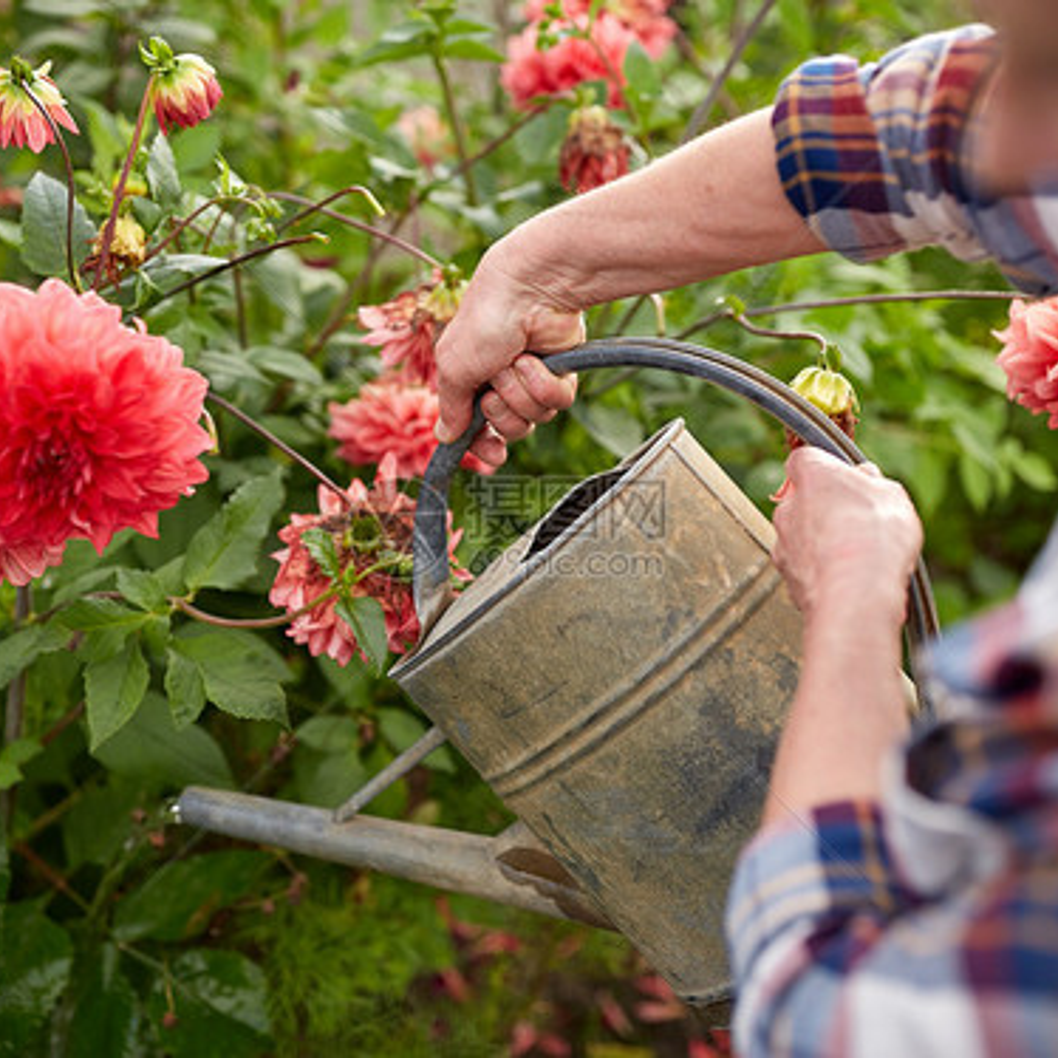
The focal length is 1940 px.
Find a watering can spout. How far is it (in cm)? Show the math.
Pixel: (397, 850)
Edges: (176, 804), (606, 923)
Size in the image = √((606 − 176)² + (923 − 804)²) = 446 px
True size ≈ 25.7 cm
Depth = focal length × true size ÷ size in the image = 1940 × 25.7 ÷ 446 = 111.8 cm
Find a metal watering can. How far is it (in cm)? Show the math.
Pixel: (601, 691)
Edges: (482, 895), (776, 380)
Size in the image = √((776 − 482)² + (895 − 380)²) = 593 px
True size ≈ 30.6 cm
Depth = focal length × true size ÷ size in the image = 1940 × 30.6 ÷ 593 = 100.1 cm
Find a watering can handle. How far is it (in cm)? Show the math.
Pixel: (669, 360)
Edges: (425, 479), (855, 445)
Size in the image = √((855 − 425)² + (479 − 445)²) = 431 px
True size ≈ 22.3 cm
Depth = focal length × true size ÷ size in the image = 1940 × 22.3 ÷ 431 = 100.4 cm
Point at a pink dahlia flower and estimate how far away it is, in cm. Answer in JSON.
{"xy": [18, 437], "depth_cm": 96.9}
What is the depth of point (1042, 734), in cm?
70.3
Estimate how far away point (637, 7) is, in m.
1.559
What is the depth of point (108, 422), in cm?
98.5
